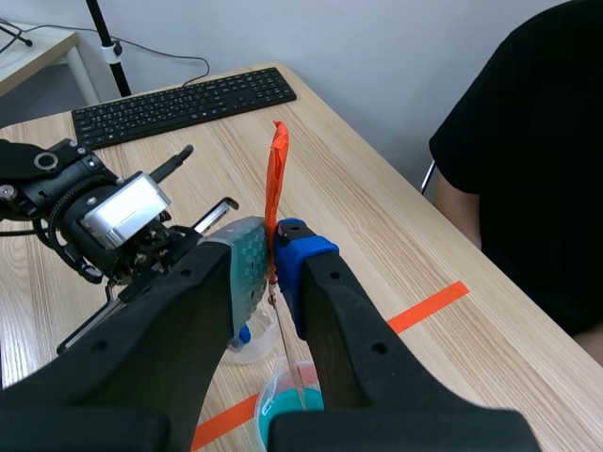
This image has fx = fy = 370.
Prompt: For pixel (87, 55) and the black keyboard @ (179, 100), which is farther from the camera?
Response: pixel (87, 55)

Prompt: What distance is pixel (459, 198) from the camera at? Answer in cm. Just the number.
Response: 64.0

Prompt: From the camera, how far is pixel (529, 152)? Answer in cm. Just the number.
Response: 50.8

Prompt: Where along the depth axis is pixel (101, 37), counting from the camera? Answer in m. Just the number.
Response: 0.717

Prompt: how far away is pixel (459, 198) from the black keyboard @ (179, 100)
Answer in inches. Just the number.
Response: 22.2

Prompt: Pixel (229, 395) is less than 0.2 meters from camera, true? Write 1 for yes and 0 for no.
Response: 0

